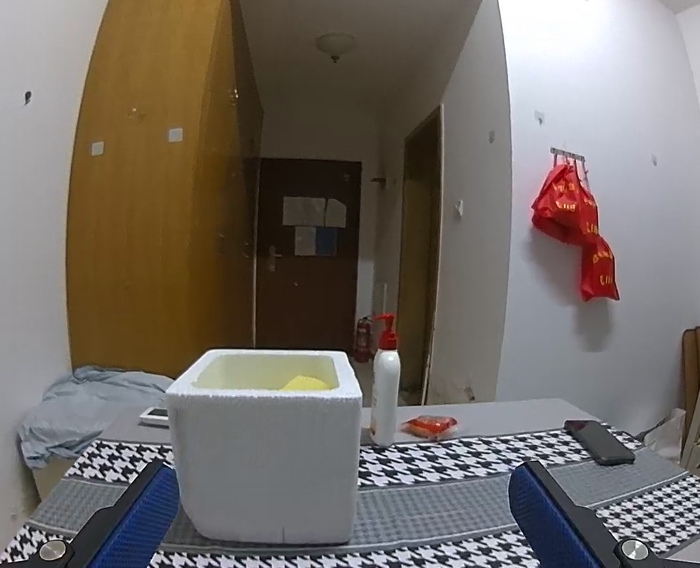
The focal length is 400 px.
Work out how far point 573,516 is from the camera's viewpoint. 7.1 cm
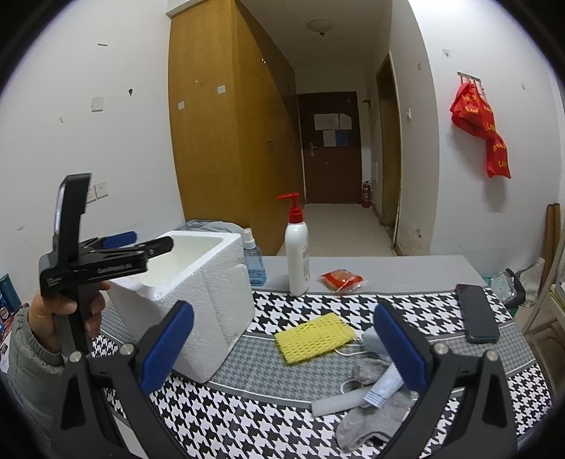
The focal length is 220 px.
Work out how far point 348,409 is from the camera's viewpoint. 19.6 cm
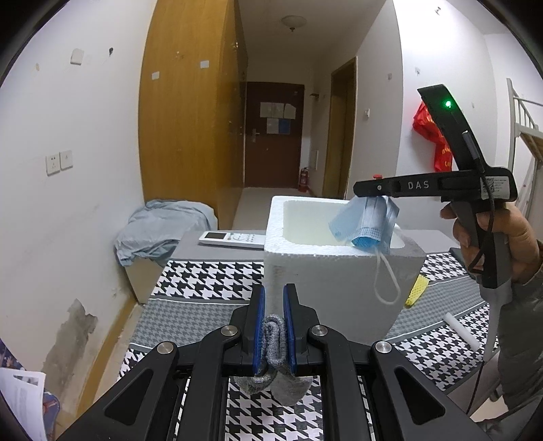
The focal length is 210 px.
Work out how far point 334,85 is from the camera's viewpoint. 217.9 cm
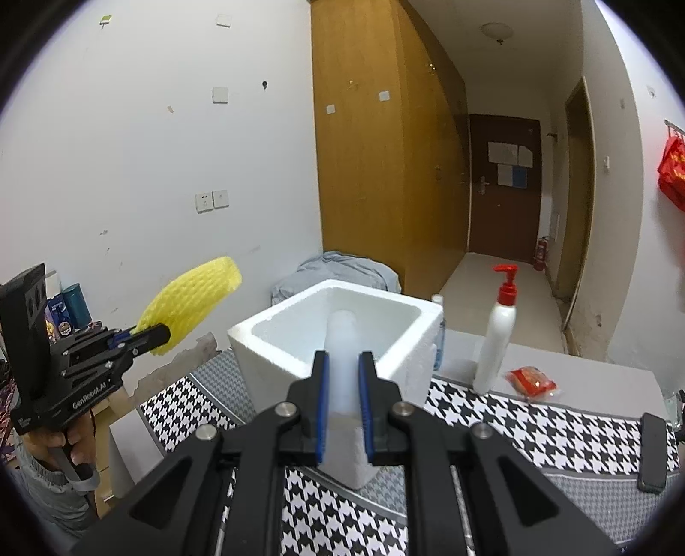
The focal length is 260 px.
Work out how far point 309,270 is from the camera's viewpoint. 156.4 cm
